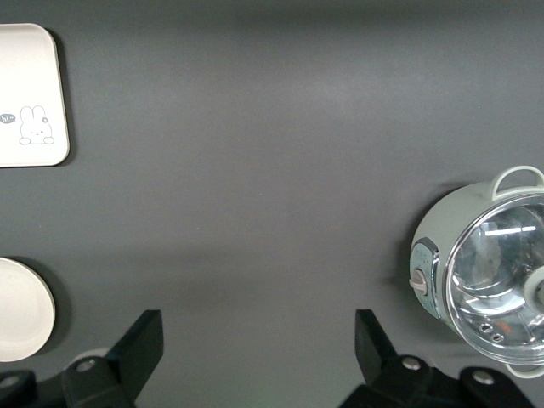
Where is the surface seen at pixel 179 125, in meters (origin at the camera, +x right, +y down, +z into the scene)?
(-0.157, -0.132, 0.544)

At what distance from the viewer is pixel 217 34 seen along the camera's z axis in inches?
20.48

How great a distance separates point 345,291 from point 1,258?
60.3 cm

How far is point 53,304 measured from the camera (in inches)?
23.02

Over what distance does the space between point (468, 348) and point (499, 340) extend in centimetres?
16.7

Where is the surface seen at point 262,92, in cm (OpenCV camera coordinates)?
(-2.0, -18.4, 53.4)

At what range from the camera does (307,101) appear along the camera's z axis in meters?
0.535

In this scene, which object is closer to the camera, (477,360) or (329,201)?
(329,201)

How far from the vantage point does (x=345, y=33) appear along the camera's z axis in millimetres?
517

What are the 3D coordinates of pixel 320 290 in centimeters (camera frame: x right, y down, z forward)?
(8.2, 15.2, 58.9)

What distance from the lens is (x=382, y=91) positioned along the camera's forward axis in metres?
0.530

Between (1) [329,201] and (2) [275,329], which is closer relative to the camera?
(1) [329,201]

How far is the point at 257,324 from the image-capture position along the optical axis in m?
0.601

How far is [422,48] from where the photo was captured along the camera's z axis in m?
0.519

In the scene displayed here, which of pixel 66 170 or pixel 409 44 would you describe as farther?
pixel 66 170

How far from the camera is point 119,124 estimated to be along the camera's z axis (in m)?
0.546

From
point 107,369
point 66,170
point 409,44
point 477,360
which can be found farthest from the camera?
point 477,360

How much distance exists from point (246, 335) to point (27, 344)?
1.316 feet

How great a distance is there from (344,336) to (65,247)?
0.530 meters

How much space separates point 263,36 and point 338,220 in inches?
12.81

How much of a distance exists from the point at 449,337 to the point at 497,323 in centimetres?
13.3

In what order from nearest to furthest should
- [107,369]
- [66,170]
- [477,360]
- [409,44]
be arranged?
[107,369] → [409,44] → [66,170] → [477,360]

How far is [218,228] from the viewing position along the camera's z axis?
0.572 meters
